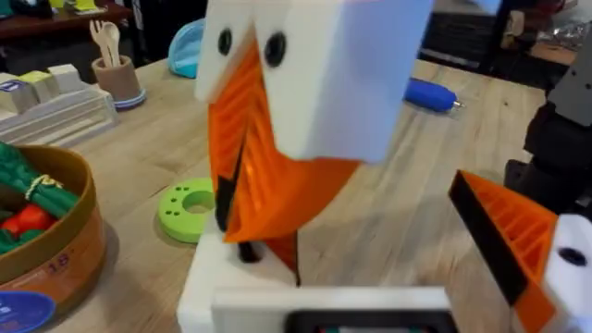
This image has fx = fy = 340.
### I need to know which of the point at [376, 128] and the point at [441, 177] is farther from the camera. Tell me briefly.
The farther one is the point at [441, 177].

### which of the point at [153, 160] and the point at [148, 228] does the camera see from farther away
Tell me briefly.
The point at [153, 160].

### Depth to the point at [288, 124], please. Give it in millimetres. Tell me briefly.
Maybe 105 mm.

### Estimate depth: the point at [436, 166]. Give it in millimetres. Tell me briefly.
About 498 mm from the camera.

### how far away is the point at [198, 319] from the camera in this shot
Give it in millimetres. Tell me briefly.
96 mm from the camera.

